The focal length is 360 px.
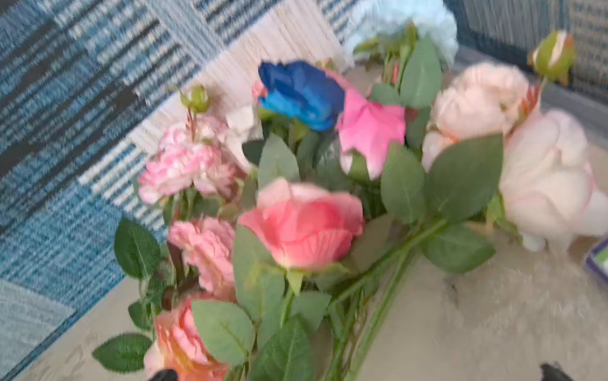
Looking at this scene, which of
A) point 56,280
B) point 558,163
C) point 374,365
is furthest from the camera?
point 56,280

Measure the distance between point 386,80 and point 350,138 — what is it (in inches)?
3.33

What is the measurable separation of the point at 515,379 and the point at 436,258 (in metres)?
0.076

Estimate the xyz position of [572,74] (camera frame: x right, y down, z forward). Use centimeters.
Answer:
(24.4, -9.9, 29.6)

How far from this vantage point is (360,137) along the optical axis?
9.66 inches

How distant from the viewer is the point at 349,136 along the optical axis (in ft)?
0.818

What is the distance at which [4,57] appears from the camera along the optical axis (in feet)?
1.210

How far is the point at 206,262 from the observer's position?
0.936 ft

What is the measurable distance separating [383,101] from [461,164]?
0.276 feet

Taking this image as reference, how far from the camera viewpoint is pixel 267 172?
286mm

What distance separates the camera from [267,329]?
24.5 centimetres

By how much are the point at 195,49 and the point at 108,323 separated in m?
0.301

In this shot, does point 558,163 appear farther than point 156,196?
No

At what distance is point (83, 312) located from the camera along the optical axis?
0.527 metres

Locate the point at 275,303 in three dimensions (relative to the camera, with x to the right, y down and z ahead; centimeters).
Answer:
(-1.6, 7.0, 24.7)

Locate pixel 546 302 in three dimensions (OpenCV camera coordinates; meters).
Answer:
(0.147, 0.063, 0.200)

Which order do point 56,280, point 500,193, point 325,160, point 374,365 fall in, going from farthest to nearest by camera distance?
point 56,280
point 325,160
point 374,365
point 500,193

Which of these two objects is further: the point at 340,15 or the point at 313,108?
the point at 340,15

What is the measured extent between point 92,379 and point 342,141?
1.165 feet

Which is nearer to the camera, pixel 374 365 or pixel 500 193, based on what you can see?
pixel 500 193

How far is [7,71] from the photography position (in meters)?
0.375

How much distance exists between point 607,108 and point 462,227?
0.623 ft

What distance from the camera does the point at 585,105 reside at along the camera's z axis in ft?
0.950
